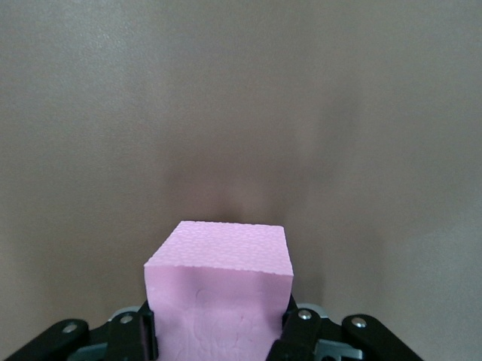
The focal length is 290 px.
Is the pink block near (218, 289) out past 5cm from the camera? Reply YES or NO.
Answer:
YES
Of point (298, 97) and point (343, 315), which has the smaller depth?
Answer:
point (298, 97)
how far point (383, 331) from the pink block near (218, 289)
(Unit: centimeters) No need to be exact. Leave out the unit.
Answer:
6
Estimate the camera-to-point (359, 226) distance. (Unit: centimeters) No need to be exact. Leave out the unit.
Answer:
19
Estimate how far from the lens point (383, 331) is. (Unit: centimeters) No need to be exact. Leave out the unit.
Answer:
10
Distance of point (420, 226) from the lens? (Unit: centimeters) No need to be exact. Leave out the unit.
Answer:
20
